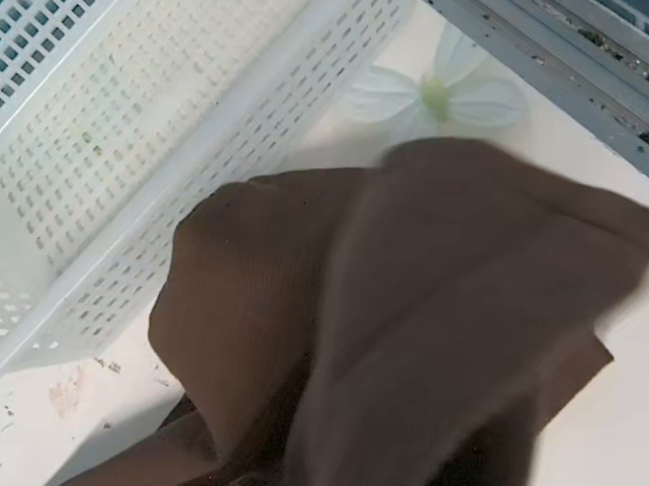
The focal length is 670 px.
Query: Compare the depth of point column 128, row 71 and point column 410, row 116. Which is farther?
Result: point column 128, row 71
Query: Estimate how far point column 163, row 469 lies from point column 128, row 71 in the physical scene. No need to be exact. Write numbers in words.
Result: twenty-six centimetres
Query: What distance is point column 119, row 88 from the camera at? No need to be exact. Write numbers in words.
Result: forty-seven centimetres
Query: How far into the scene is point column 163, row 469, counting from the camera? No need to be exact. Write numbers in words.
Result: thirty-three centimetres
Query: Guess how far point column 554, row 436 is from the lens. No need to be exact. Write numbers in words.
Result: thirty-one centimetres
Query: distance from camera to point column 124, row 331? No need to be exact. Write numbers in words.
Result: forty-one centimetres
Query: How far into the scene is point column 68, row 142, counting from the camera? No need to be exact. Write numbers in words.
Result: forty-seven centimetres
